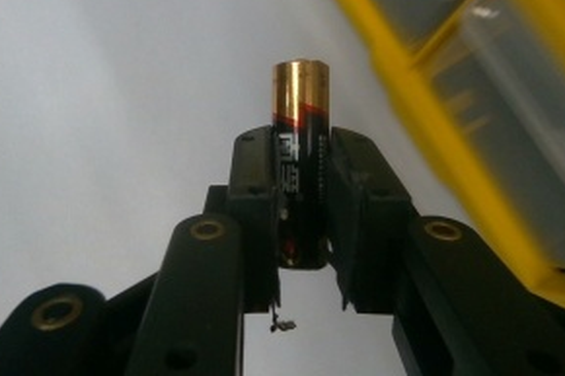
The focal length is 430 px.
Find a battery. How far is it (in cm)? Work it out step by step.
Location: (301, 75)
Edge pixels: (301, 61), (301, 267)
Size in pixels = 267 - 61 = 206 px
True size: about 4.3 cm
Depth = focal length * true size / size in pixels = 430 * 4.3 / 206 = 9.0 cm
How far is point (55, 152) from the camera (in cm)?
23.6
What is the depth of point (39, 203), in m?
0.23
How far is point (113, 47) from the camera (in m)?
0.25
